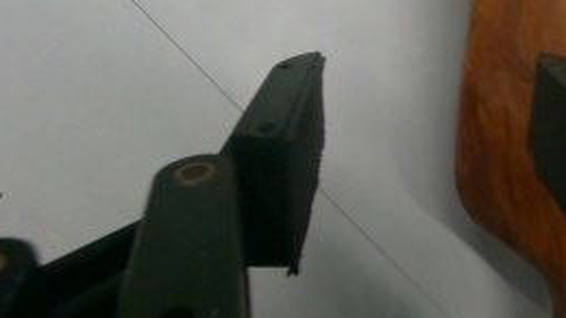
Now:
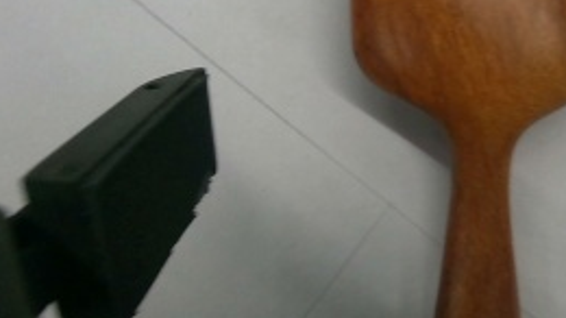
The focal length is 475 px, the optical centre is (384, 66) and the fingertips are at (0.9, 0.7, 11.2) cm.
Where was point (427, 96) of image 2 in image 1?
[541, 252]
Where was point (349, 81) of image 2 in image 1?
[436, 197]
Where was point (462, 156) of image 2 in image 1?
out of view
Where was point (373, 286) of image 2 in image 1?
out of view
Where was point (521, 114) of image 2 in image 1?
out of view
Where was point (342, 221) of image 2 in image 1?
out of view
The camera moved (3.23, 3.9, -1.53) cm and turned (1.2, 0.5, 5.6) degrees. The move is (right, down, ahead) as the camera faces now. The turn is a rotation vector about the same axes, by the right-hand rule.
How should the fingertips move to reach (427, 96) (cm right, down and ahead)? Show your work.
In image 1: (541, 252)
Lens distortion: small
Corrected for the turn = (541, 252) rotated by (-1.2, -0.5, -5.6) degrees = (556, 247)
Disparity in y = 247 - 96 = 151 px
Pixels from centre = 247 - 66 = 181 px
Depth = (focal length * move down - pixels from centre * move ahead) / disparity = (475 * 3.9 - 181 * (-1.53)) / 151 = (1852.5 - (-276.93)) / 151 = 2129.43 / 151 = 14.1 cm
Right of the camera = (x - centre x) * depth / focal length = (427 - 384) * 14.1 / 475 = 1.3 cm
Down from the camera = (y - centre y) * depth / focal length = (96 - 66) * 14.1 / 475 = 0.9 cm
From the fingertips = (right, down, depth) - fingertips = (1.3, 0.9, 14.1) - (0.9, 0.7, 11.2) = (0.4, 0.2, 2.9) cm
Between the fingers? no
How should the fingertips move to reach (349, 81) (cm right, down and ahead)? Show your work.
In image 1: (436, 197)
Lens distortion: small
Corrected for the turn = (436, 197) rotated by (-1.2, -0.5, -5.6) degrees = (445, 202)
Disparity in y = 202 - 81 = 121 px
Pixels from centre = 202 - 66 = 136 px
Depth = (focal length * move down - pixels from centre * move ahead) / disparity = (475 * 3.9 - 136 * (-1.53)) / 121 = (1852.5 - (-208.08)) / 121 = 2060.58 / 121 = 17.0 cm
Right of the camera = (x - centre x) * depth / focal length = (349 - 384) * 17.0 / 475 = -1.3 cm
Down from the camera = (y - centre y) * depth / focal length = (81 - 66) * 17.0 / 475 = 0.5 cm
From the fingertips = (right, down, depth) - fingertips = (-1.3, 0.5, 17.0) - (0.9, 0.7, 11.2) = (-2.2, -0.2, 5.8) cm
Between the fingers? no
